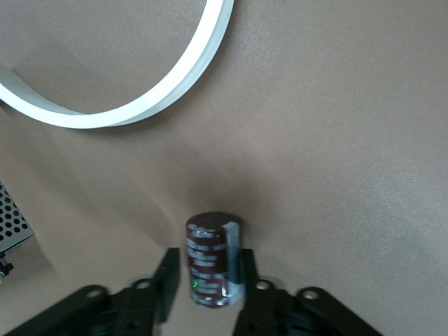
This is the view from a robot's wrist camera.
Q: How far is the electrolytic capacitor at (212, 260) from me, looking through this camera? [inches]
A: Measured from the camera, the electrolytic capacitor at (212, 260) is 5.7 inches away.
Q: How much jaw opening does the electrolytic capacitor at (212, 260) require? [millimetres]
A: The physical width of the electrolytic capacitor at (212, 260) comes out to 29 millimetres.
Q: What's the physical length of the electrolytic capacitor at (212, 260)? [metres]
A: Measured end to end, the electrolytic capacitor at (212, 260) is approximately 0.052 metres.
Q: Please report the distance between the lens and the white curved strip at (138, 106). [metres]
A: The distance between the lens and the white curved strip at (138, 106) is 0.136 metres.
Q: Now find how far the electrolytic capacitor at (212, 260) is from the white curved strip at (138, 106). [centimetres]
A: Measured point to point, the white curved strip at (138, 106) and the electrolytic capacitor at (212, 260) are 8.8 centimetres apart.
